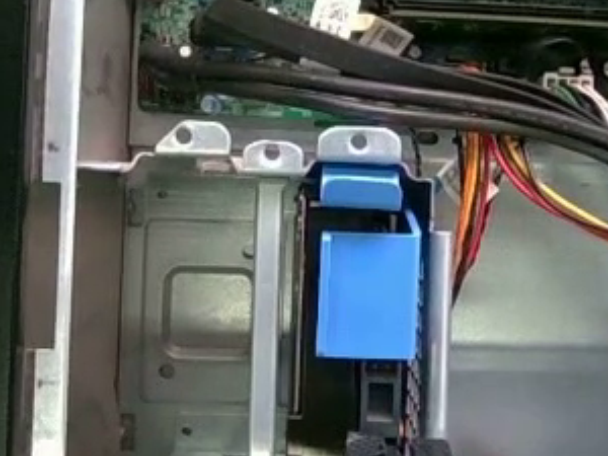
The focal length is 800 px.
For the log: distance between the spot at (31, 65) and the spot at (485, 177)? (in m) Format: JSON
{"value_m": 0.149}
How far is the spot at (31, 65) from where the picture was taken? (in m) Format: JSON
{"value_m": 0.150}
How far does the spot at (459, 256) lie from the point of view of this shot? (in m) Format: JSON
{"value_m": 0.251}
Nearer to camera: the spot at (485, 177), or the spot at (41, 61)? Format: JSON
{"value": "spot at (41, 61)"}
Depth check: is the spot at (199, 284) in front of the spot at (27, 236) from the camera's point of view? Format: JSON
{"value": false}
